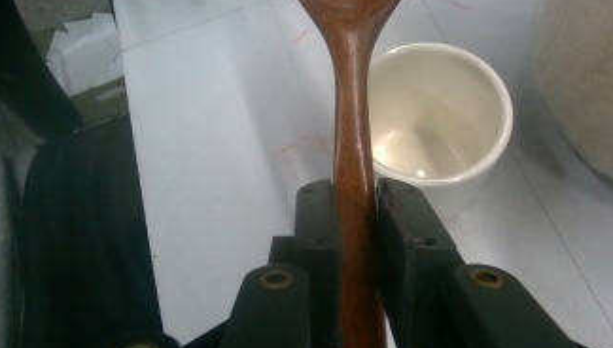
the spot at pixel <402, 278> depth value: 3 inches
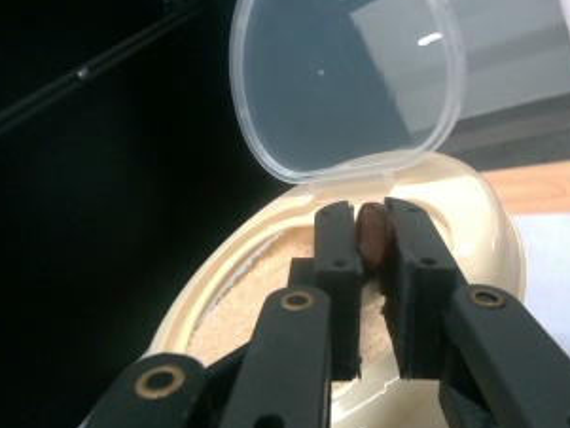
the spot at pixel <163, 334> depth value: 9 inches
